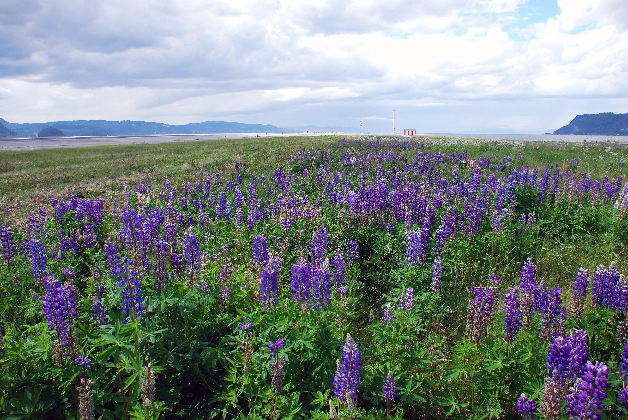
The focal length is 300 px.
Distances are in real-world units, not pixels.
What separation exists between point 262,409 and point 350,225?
371 centimetres

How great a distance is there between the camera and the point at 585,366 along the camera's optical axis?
1824mm

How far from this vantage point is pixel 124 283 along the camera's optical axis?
2383 mm

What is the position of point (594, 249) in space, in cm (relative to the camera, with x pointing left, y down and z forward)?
(-510, 72, 547)

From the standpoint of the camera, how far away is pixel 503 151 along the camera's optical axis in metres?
17.8

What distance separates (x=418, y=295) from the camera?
3500 millimetres

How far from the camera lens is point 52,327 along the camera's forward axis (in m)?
2.29

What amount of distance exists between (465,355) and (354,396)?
1105mm

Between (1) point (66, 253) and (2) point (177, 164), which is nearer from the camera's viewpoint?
(1) point (66, 253)

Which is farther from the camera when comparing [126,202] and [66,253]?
[126,202]

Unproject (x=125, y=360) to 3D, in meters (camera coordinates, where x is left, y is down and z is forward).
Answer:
(1.37, 1.09, 2.19)

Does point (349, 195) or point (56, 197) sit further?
point (56, 197)

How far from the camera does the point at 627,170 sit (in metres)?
11.4

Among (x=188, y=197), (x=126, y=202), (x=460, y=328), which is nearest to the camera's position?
(x=460, y=328)

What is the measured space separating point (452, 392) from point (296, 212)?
4.05 meters

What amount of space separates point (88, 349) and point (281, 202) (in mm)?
4152

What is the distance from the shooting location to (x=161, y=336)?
263 centimetres

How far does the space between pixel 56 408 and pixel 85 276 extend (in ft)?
9.64

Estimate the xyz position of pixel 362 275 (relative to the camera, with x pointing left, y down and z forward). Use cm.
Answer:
(-79, 107, 488)

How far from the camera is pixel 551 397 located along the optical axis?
1762 mm

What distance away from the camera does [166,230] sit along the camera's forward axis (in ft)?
13.5

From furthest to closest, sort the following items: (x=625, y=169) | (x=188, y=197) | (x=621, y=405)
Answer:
(x=625, y=169), (x=188, y=197), (x=621, y=405)

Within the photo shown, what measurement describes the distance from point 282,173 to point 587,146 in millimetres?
22726
